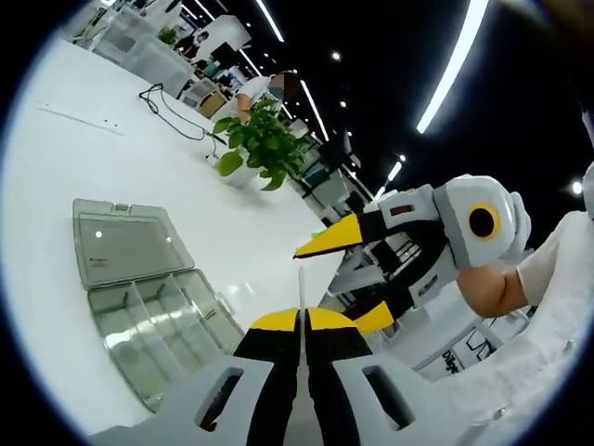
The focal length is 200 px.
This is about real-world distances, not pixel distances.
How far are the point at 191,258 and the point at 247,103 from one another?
4.626 feet

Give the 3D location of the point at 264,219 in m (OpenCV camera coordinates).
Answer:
(-0.128, -0.008, 0.680)

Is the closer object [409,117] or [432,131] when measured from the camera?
[432,131]

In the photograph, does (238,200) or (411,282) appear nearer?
(411,282)

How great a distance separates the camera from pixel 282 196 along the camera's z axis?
120.3cm

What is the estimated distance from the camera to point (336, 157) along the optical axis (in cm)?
192.0

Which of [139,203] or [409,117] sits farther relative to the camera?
[409,117]

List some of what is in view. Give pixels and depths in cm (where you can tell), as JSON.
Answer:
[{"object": "thin clear divider", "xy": [302, 289]}, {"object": "box", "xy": [140, 289], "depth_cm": 14.6}]

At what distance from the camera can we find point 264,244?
1.790 feet

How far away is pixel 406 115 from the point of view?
2772 mm

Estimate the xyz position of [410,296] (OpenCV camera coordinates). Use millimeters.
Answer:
(80, 55, 120)

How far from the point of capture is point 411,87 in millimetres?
2130

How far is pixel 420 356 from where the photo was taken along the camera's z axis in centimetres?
134.6

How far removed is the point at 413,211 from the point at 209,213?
412 millimetres

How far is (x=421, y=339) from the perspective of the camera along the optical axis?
1576 millimetres

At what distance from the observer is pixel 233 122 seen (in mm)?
554

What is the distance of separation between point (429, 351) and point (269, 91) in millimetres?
2845

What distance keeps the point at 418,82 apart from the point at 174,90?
3.016 metres
